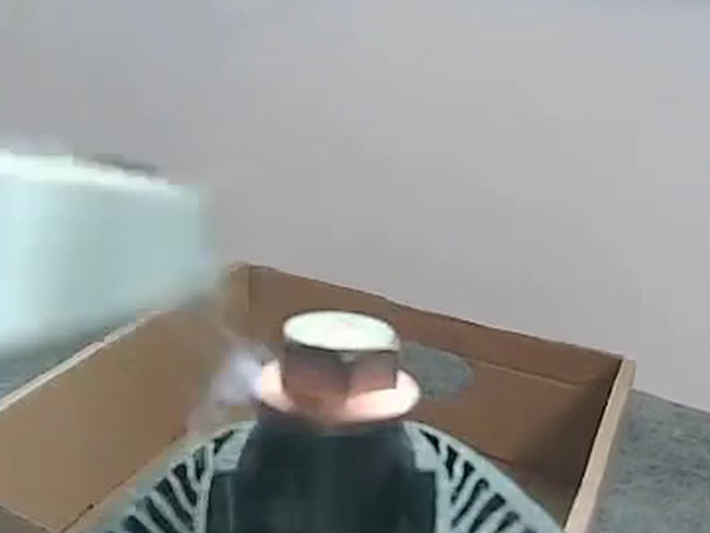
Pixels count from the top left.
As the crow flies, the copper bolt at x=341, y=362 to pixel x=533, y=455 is 30.9 cm.
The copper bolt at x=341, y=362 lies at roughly 11.0 cm from the camera.
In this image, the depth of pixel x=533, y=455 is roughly 39.8 cm.
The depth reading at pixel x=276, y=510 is 11.4 cm.
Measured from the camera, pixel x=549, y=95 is 44.8 cm away.
